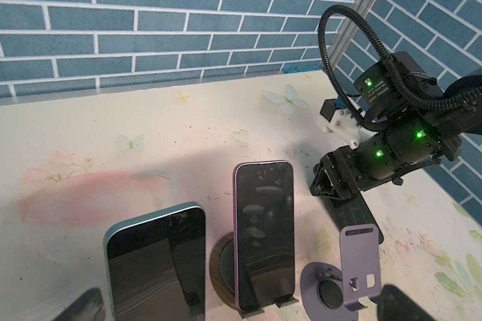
What lateral offset do the fingertips have to make up to be aligned with the black phone located at (264,251)? Answer: Best guess: 2.6cm to the right.
Would a 30cm advance of the TCP along its approach vector fall short of the black phone located at (264,251)? Answer: Nope
